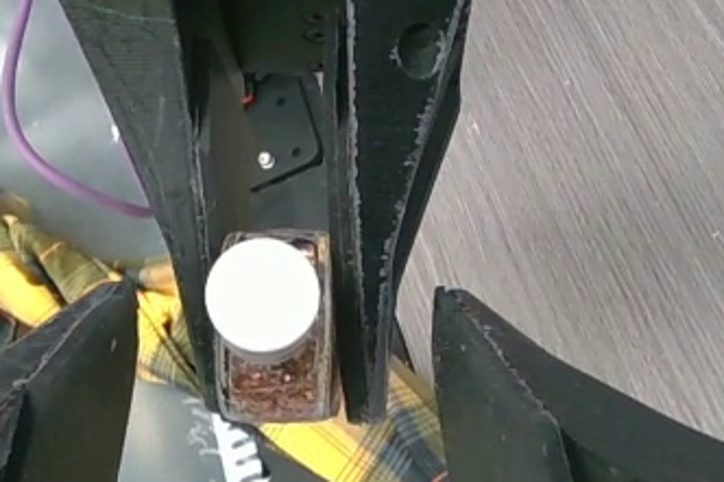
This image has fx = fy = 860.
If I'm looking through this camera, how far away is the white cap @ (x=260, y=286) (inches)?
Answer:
4.6 in.
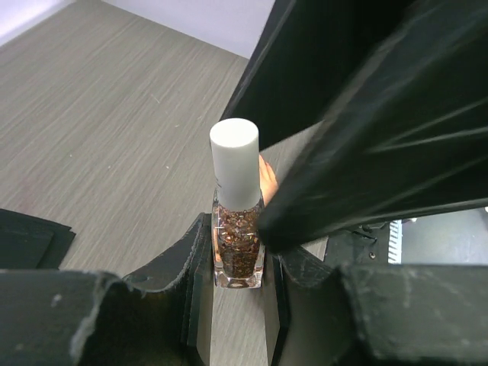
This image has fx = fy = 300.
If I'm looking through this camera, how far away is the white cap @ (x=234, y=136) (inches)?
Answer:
3.6 in.
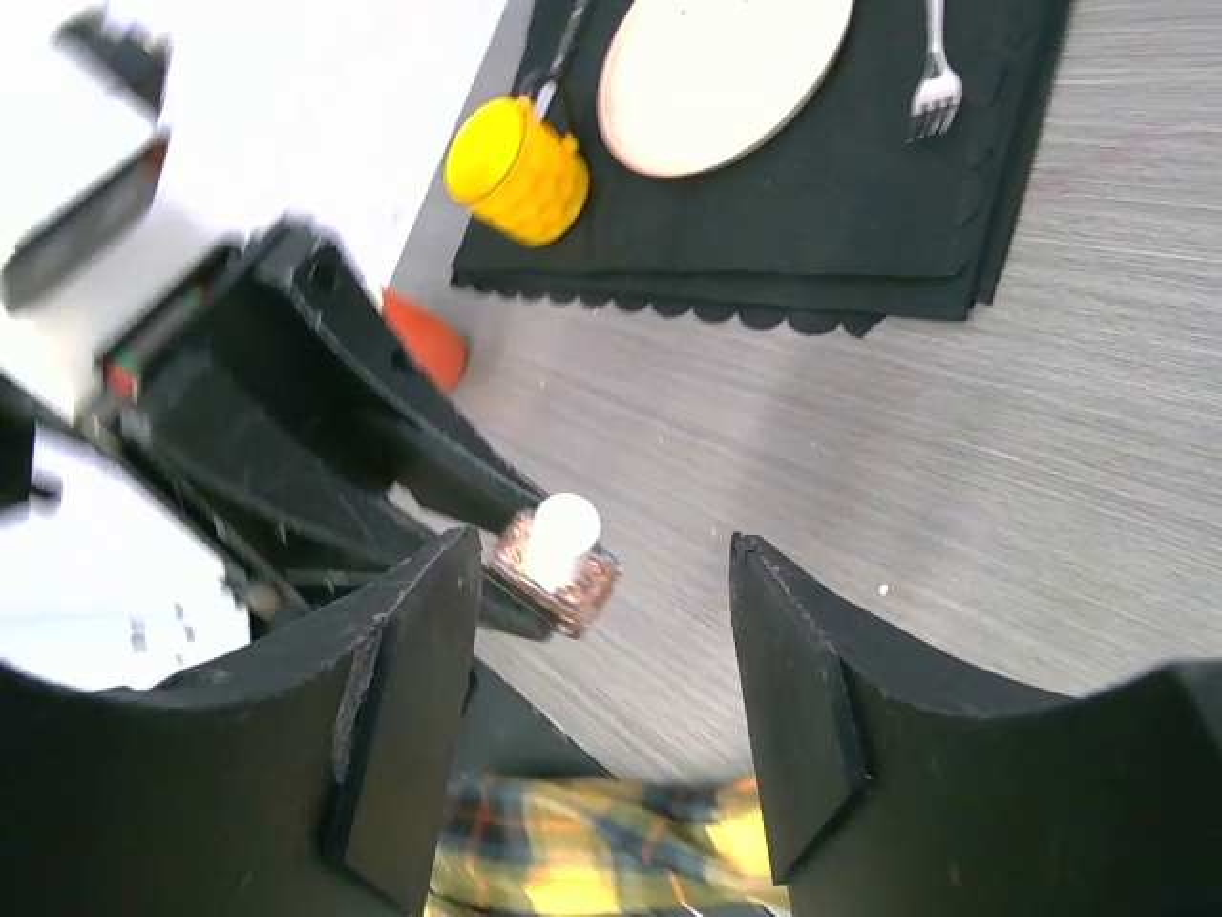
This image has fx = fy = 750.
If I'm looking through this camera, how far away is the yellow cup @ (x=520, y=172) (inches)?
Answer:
21.8 in.
